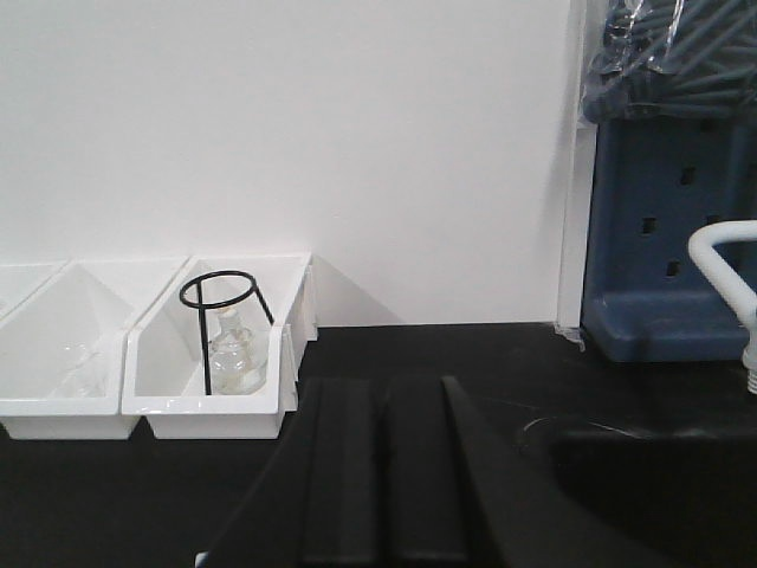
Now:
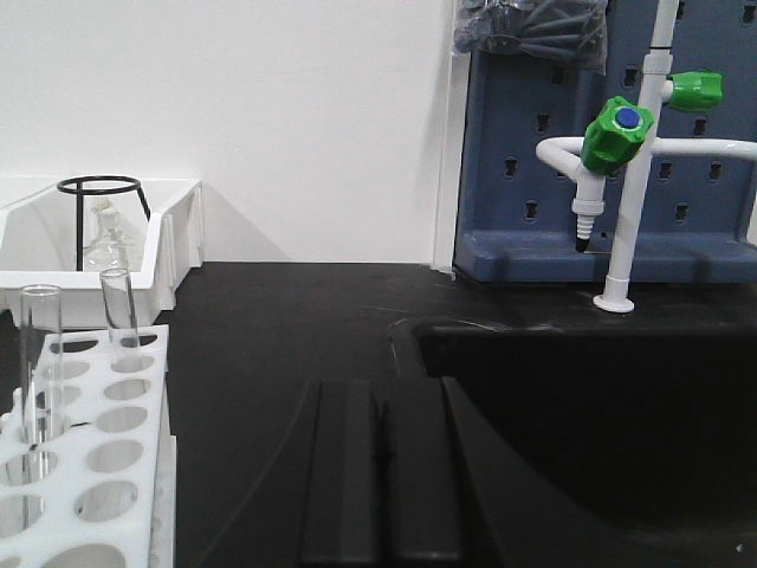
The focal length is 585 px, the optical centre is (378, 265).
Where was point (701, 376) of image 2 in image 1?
out of view
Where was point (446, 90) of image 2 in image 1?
[570, 144]
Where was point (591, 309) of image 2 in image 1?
[749, 399]
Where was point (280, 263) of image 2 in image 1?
[395, 328]
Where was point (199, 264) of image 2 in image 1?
[315, 337]
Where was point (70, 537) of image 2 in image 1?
out of view
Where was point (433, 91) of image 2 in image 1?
[555, 146]
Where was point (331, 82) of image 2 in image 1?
[440, 147]
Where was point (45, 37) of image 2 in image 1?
[152, 130]
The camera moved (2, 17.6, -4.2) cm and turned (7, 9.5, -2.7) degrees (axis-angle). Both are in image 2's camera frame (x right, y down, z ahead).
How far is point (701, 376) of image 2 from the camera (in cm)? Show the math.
Same point in image 1: out of view, so can't triangulate
Depth by eye ~ 63.9 cm
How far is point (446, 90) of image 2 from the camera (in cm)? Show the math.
Same point in image 1: (570, 144)
Lens distortion: small
Corrected for the turn = (570, 144) rotated by (-7, -9.5, 2.7) degrees = (468, 227)
Shift in y = 227 - 90 = 137 px
Pixels from centre = 227 - 265 = -38 px
Depth = (focal length * move down - pixels from centre * move ahead) / shift = (585 * 17.6 - (-38) * (-4.2)) / 137 = (10296 - 159.6) / 137 = 10136.4 / 137 = 74.0 cm
